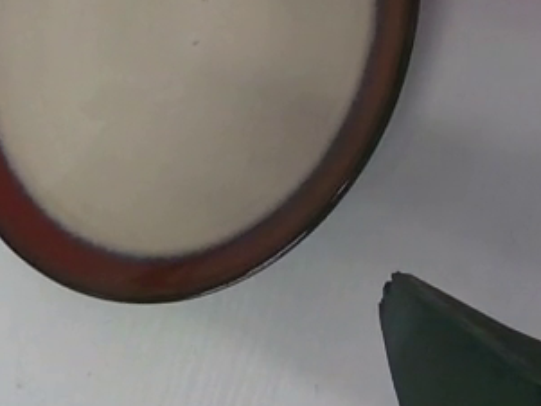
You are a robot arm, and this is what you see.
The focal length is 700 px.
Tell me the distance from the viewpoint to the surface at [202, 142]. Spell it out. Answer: twenty-five centimetres
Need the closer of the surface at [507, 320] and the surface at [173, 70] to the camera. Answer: the surface at [507, 320]
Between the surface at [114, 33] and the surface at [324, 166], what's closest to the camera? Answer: the surface at [324, 166]
